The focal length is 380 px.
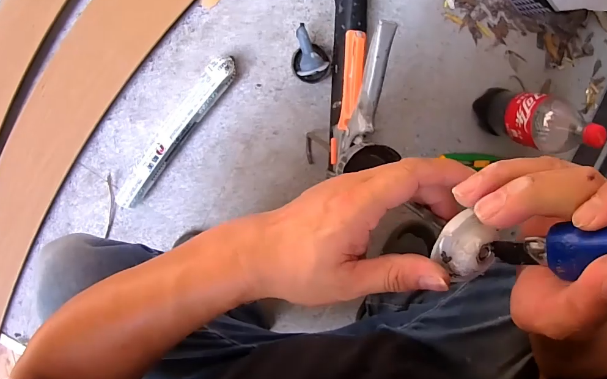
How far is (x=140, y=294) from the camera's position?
234mm

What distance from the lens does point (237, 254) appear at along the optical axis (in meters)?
0.235

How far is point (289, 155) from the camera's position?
0.648m

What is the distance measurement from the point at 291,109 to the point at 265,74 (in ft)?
0.245

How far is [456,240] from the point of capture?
197mm

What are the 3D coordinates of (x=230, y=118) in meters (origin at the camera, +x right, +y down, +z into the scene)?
(-0.124, -0.116, 0.622)

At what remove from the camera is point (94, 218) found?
65.0 cm

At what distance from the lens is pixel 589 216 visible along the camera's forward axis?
116 mm

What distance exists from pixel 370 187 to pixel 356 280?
0.055 meters

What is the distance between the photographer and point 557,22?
0.598 metres

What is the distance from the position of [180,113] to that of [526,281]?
0.539 metres

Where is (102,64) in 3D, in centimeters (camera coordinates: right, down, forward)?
(-34.4, -19.4, 54.3)

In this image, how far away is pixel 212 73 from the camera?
1.842 ft

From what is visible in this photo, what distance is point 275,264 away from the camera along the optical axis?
23.0 centimetres

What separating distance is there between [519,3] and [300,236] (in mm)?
677

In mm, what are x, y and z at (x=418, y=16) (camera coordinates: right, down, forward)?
(199, -306, 600)
